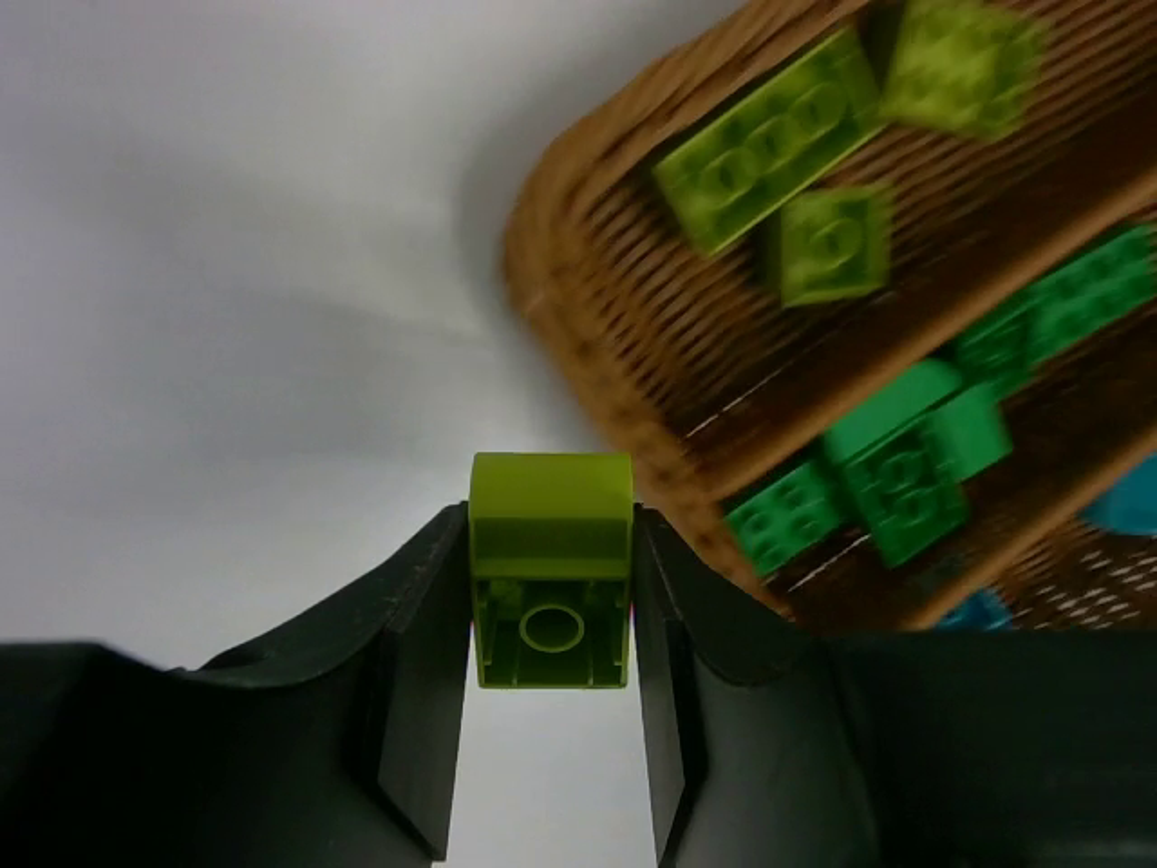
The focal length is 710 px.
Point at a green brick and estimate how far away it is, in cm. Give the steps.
Pixel: (801, 122)
Opposite edges: (677, 214), (871, 69)
Apparent size = √((871 − 677)² + (214 − 69)²) = 242 px
Physical size ≈ 7.5 cm
Distance from the camera = focal length × physical size ÷ apparent size = 710 × 7.5 ÷ 242 = 22.0 cm
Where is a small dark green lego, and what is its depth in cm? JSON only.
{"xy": [792, 514], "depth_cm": 25.8}
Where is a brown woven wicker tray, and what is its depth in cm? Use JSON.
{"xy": [709, 380], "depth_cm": 24.7}
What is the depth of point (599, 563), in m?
0.136
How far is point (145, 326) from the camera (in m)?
0.202
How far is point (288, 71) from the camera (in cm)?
19.2
